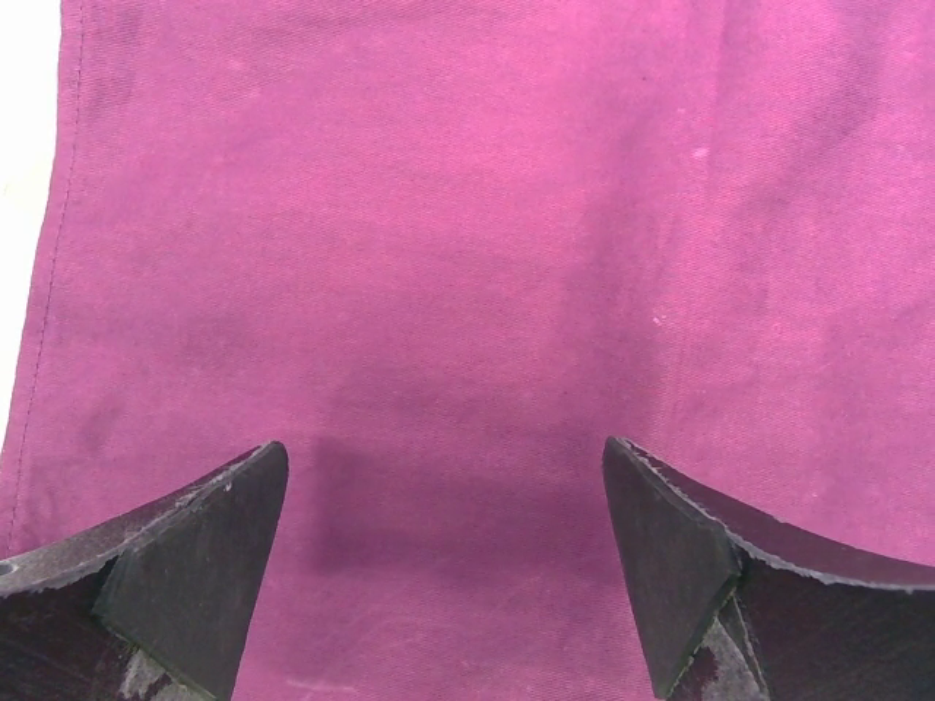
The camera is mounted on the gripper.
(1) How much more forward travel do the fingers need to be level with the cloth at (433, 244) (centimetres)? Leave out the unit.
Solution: 6.3
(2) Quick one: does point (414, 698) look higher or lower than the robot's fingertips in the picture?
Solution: lower
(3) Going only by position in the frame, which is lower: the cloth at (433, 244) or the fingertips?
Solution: the fingertips
